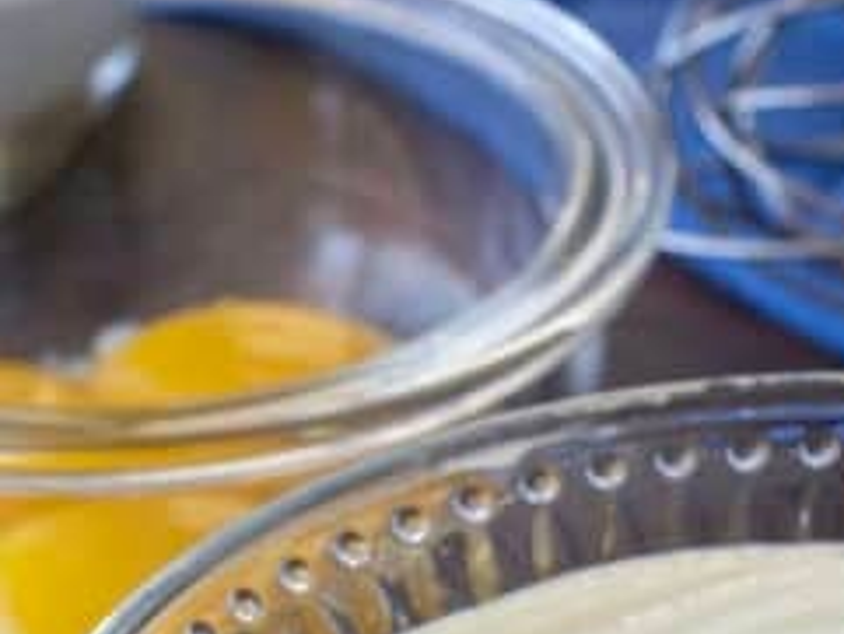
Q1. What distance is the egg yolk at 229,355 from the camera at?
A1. 54.7 centimeters

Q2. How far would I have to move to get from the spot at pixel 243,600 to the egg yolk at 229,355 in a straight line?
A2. 10.1 centimeters

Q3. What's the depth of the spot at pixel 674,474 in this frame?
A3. 47.1 centimeters

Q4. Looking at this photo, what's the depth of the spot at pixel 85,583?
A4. 50.6 centimeters

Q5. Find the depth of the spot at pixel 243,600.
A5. 45.1 centimeters

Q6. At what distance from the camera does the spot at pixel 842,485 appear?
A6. 47.4 centimeters

